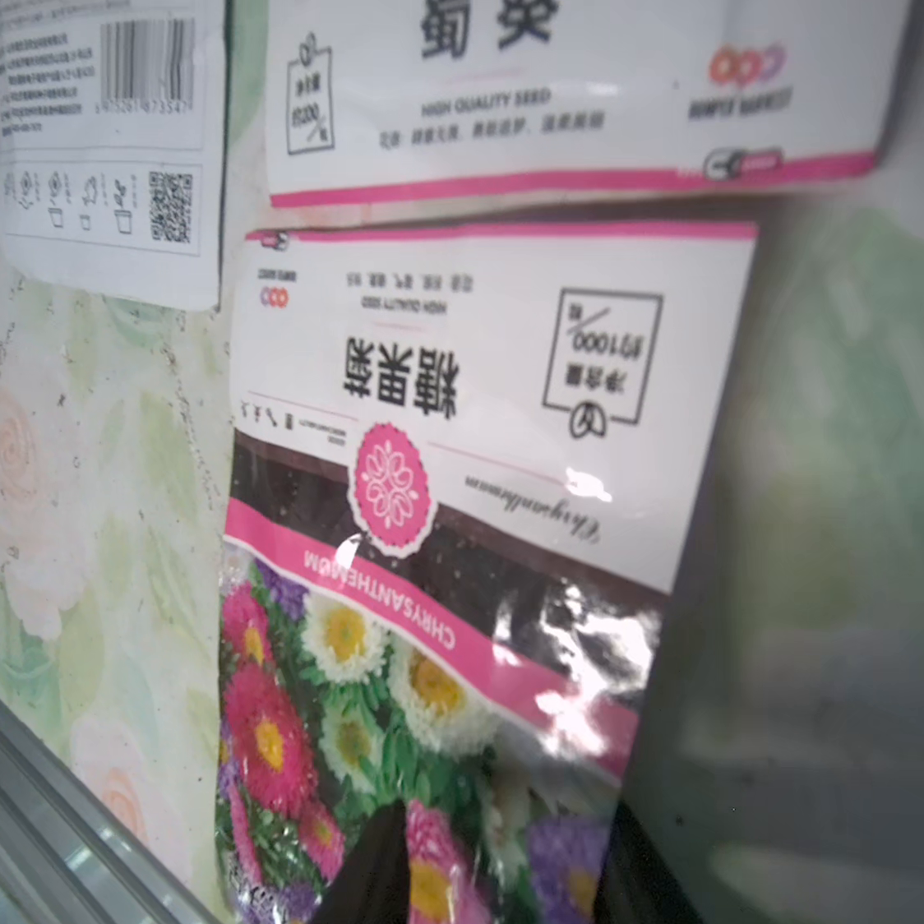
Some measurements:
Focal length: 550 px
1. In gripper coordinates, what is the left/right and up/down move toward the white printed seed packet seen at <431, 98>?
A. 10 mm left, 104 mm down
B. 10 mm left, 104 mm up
B.
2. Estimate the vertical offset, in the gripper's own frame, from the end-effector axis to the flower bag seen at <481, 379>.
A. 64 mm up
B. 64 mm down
A.
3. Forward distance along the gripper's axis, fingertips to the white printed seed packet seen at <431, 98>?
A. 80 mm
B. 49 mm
B.
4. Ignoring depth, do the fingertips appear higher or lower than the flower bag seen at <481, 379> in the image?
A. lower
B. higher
A.
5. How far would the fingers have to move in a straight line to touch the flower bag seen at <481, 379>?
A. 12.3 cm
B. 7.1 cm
B.
